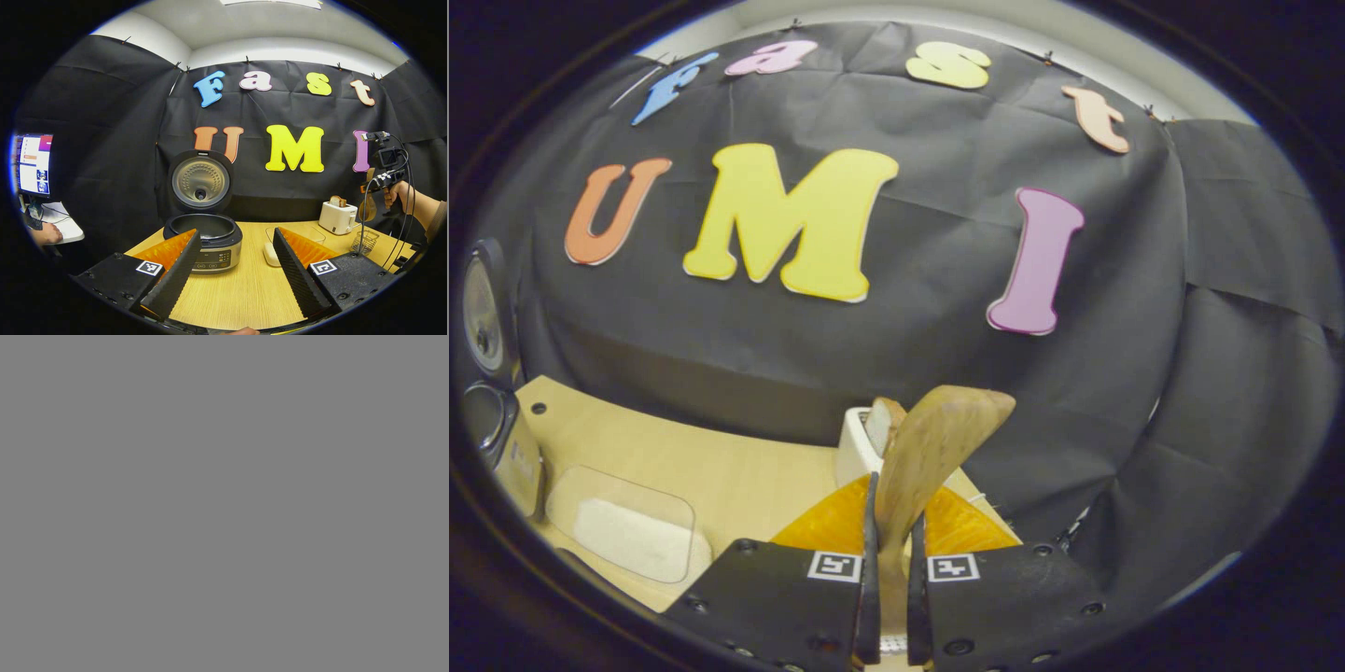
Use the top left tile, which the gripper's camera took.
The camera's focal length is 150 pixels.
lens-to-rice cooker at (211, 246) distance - 27.9cm
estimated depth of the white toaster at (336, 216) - 49.8cm
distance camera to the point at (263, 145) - 79.2cm
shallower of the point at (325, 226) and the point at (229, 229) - the point at (229, 229)
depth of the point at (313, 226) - 62.4cm
